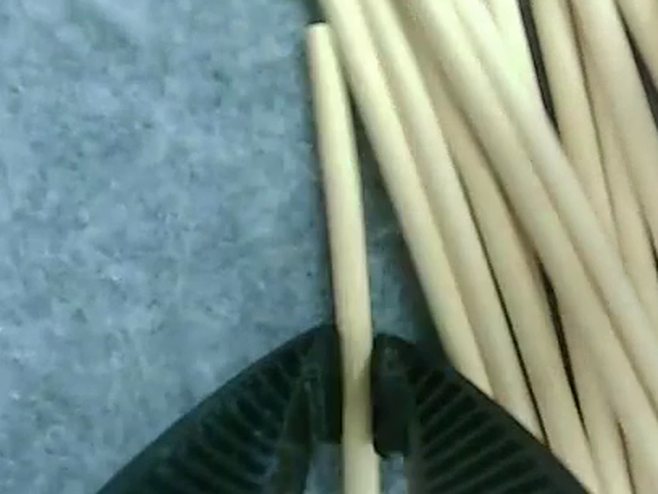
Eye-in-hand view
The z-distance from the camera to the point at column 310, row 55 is 12 centimeters.
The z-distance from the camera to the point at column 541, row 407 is 12 centimeters.
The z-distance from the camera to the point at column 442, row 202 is 12 centimeters.
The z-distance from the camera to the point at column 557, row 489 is 9 centimeters.
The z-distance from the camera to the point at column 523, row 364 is 12 centimeters.
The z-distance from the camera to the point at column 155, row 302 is 12 centimeters.
